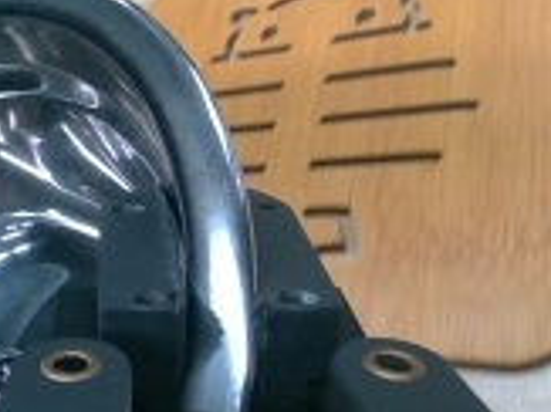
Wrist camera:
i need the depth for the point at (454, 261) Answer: 0.18 m
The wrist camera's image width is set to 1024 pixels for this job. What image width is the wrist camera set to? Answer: The wrist camera's image width is set to 1024 pixels.
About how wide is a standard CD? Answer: About 12 centimetres
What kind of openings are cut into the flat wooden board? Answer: Mostly long, thin slots
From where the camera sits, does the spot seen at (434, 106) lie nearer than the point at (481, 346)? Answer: nope
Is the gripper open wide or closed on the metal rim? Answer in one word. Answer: Closed
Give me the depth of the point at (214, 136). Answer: 0.09 m
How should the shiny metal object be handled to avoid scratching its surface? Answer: Gently, with soft, clean contact
